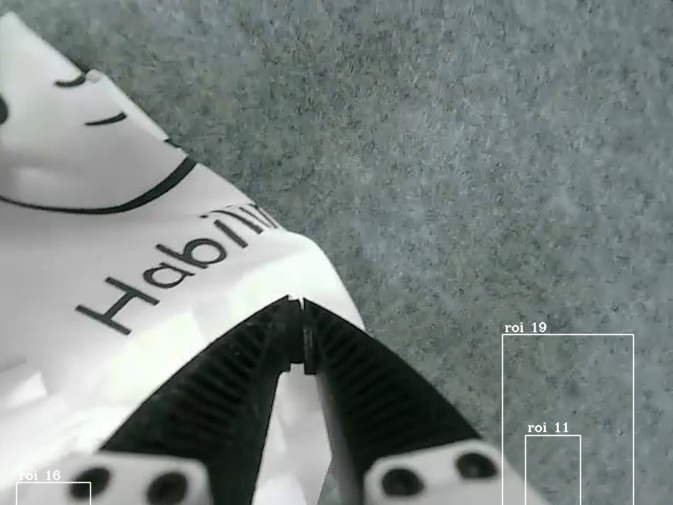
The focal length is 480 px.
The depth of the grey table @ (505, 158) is 206 mm.
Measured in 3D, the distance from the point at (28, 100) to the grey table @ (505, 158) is 182 mm.
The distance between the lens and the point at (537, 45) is 208 mm.
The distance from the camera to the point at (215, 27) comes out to 178 mm.
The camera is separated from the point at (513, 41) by 205 mm.
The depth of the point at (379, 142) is 192 mm.
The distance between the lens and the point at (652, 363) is 229 mm.
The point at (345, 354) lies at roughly 109 mm from the camera.
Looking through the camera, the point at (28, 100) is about 161 mm away.
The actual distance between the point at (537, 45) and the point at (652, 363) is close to 158 mm.
